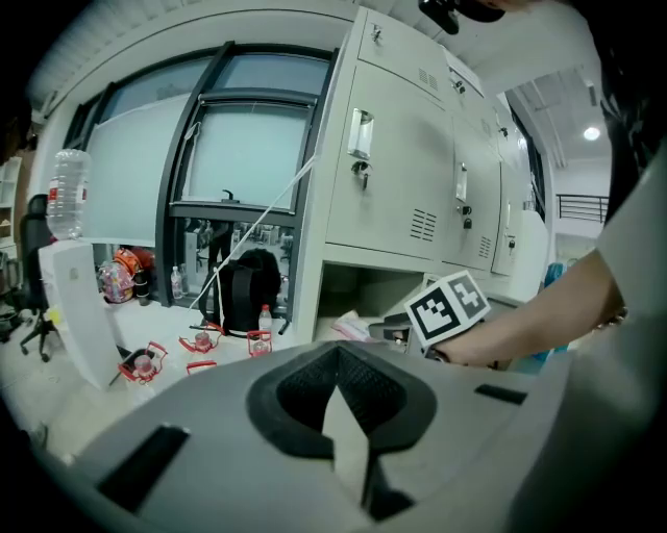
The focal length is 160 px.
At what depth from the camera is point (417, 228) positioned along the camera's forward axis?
30.7 centimetres

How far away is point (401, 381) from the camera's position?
2.33 inches

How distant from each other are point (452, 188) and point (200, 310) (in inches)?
41.08

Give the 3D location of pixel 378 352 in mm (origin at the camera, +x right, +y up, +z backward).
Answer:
(29, -56, -91)

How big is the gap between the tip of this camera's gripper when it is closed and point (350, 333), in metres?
0.311

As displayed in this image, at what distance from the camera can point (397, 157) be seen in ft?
0.875

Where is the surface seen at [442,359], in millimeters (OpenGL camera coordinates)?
(147, -129, -168)

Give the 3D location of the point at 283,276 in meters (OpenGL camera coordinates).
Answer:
(-0.342, -0.082, -1.056)

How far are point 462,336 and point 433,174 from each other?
0.330 meters

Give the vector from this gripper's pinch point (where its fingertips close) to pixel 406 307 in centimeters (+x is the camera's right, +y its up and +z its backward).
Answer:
(9.1, -0.5, -8.7)

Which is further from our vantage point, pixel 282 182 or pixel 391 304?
pixel 282 182

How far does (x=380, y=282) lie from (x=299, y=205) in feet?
2.147

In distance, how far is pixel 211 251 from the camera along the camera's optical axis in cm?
91.4

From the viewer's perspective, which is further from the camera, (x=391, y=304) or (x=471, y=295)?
(x=391, y=304)

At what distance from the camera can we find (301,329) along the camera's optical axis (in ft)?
0.959

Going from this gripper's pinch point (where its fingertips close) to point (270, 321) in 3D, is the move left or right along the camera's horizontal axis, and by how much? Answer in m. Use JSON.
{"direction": "left", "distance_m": 0.329}

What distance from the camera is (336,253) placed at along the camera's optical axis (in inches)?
10.94

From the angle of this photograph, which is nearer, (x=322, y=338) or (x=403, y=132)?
(x=403, y=132)

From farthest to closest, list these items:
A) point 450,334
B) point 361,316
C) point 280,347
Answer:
point 280,347 → point 361,316 → point 450,334

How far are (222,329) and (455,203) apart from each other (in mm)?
948

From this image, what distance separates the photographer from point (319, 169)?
9.64 inches

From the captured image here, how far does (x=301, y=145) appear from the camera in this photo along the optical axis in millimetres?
831

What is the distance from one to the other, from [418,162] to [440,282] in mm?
271

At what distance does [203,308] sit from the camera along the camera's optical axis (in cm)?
59.1

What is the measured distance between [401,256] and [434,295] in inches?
6.06

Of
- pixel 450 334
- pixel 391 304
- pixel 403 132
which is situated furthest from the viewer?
pixel 391 304

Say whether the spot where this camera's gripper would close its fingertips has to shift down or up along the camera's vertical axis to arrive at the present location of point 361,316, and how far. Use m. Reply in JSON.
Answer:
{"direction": "down", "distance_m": 0.128}
